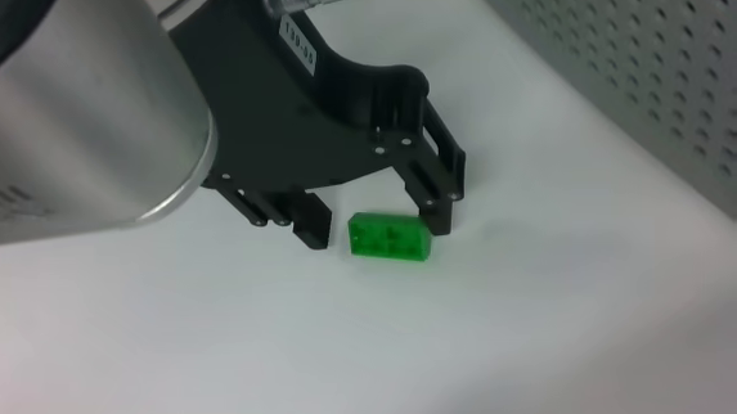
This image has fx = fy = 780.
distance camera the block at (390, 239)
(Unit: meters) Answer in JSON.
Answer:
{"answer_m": 0.315}
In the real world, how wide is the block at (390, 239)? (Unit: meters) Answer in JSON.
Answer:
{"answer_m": 0.018}
